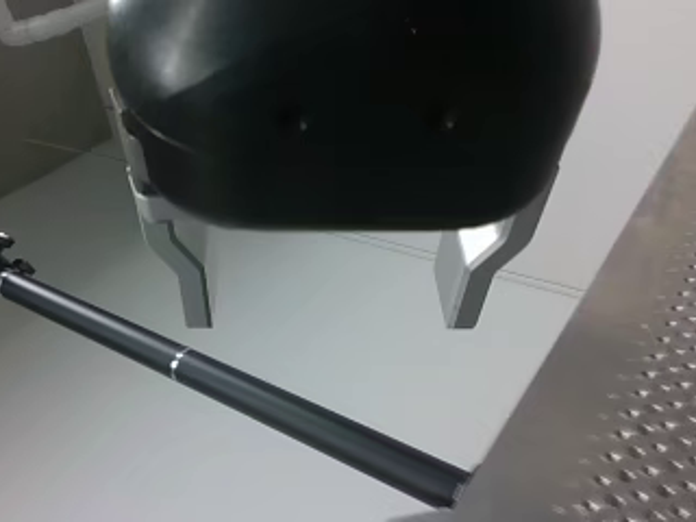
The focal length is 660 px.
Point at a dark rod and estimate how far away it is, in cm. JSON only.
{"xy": [375, 453], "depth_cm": 44.5}
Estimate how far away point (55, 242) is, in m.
2.089
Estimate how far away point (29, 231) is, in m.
2.161
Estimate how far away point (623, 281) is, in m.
0.518
